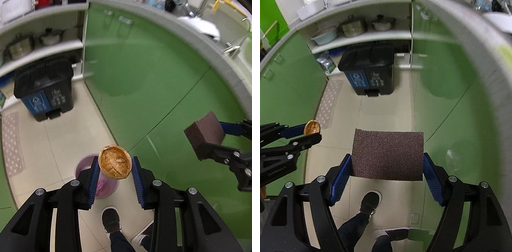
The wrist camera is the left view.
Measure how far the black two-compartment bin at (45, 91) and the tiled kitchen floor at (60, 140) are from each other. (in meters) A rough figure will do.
Approximately 0.37 meters
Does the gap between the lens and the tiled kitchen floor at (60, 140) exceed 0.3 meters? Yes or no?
Yes
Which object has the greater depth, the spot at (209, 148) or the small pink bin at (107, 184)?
The small pink bin at (107, 184)
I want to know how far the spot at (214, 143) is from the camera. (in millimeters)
Approximately 125 millimeters
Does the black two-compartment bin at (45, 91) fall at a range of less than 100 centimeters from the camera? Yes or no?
Yes
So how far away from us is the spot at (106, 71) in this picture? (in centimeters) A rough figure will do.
Approximately 58 centimeters
